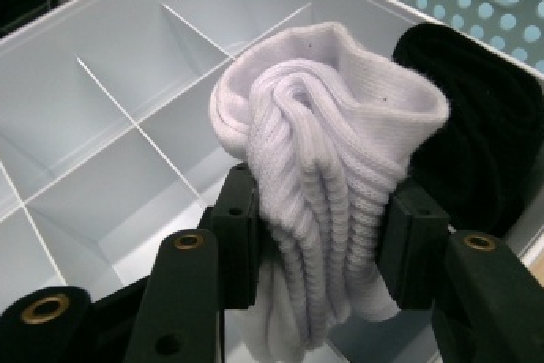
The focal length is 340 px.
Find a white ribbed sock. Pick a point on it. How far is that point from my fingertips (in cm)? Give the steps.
Where the fingertips would meet: at (321, 195), depth ≈ 11.2 cm
White ribbed sock: at (325, 114), depth ≈ 8.9 cm
Forward = object depth - fingertip depth = 8.9 - 11.2 = -2.3 cm
Right of the fingertips ≈ -0.1 cm
Down from the fingertips ≈ -2.1 cm
Straight-line distance = sqrt(forward^2 + right^2 + down^2) = sqrt((-2.3)^2 + (-0.1)^2 + (-2.1)^2) = 3.1 cm
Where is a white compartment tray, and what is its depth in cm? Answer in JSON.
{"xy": [95, 161], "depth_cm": 16.4}
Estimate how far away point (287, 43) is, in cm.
9.9
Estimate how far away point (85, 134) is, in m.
0.229
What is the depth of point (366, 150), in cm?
8.5
